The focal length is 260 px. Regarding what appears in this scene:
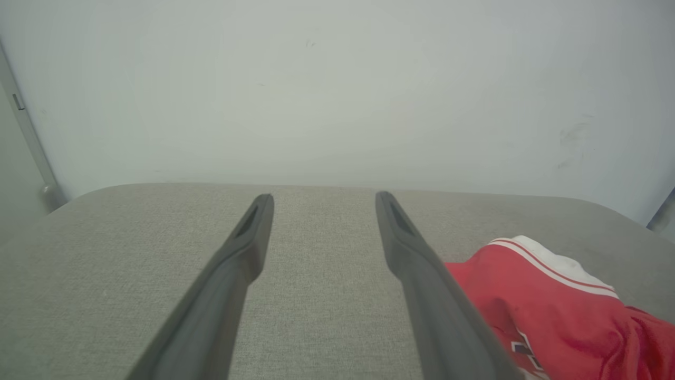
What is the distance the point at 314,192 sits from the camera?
0.477m

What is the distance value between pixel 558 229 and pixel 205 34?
2.500 ft

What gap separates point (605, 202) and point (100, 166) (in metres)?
1.512

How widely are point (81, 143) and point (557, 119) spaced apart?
1.226 m

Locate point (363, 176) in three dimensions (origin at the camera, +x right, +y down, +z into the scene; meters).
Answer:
(0.075, -0.013, 0.700)

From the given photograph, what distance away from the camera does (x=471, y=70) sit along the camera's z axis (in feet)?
1.989

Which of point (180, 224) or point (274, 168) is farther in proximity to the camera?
point (274, 168)

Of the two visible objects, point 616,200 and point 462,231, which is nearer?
point 462,231

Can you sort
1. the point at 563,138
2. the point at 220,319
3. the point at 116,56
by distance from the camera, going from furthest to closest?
the point at 563,138, the point at 116,56, the point at 220,319

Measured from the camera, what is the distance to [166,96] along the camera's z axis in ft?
1.894

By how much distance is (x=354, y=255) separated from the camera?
1.063 feet

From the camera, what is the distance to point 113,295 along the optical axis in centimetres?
24.8

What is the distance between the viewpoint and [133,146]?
62.3 centimetres

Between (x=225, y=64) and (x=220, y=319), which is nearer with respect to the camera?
(x=220, y=319)

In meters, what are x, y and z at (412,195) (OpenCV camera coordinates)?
(0.148, 0.027, 0.500)

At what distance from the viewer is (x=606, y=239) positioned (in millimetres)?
416

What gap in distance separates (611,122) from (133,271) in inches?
44.19

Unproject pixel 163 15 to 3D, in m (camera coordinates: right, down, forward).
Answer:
(-0.349, -0.335, 0.509)

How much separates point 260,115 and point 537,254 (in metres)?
0.568

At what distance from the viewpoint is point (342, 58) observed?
0.572m

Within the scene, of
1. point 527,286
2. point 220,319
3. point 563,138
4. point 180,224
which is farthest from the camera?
point 563,138

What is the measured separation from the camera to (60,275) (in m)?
0.265

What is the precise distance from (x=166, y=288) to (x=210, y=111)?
450 mm
